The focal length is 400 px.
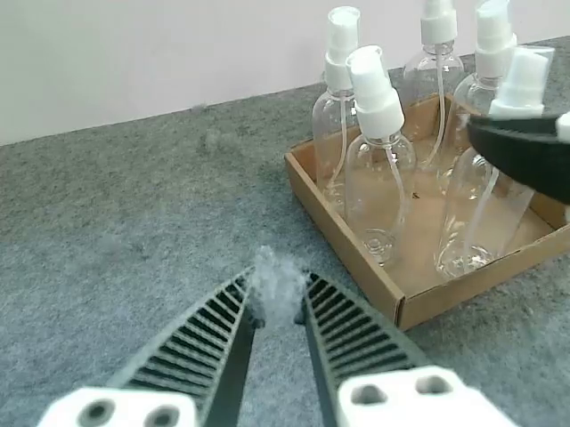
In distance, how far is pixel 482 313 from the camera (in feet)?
0.822

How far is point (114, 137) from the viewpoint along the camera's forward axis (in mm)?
433

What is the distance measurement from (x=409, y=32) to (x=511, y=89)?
0.933ft

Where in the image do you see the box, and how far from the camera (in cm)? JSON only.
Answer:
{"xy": [356, 258], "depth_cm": 25.2}

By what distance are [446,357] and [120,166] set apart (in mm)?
328

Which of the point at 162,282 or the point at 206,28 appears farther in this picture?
the point at 206,28

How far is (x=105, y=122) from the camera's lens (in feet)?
1.478

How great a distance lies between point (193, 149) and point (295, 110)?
0.375 ft

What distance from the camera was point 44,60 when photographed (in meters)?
0.398

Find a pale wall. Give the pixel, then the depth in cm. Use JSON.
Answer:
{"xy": [134, 53], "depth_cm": 40.6}

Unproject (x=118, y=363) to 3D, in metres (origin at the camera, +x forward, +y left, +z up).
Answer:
(0.257, 0.106, -0.096)

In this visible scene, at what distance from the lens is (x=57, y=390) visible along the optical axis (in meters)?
0.249

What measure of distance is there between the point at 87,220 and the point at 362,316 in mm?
314

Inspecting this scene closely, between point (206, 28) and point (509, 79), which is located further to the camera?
point (206, 28)

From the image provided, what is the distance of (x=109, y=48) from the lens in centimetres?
39.9

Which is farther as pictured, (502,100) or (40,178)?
(40,178)

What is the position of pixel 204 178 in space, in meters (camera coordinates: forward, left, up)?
(0.369, 0.074, 0.032)

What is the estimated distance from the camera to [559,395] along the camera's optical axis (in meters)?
0.214

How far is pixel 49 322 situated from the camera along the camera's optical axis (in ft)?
0.930
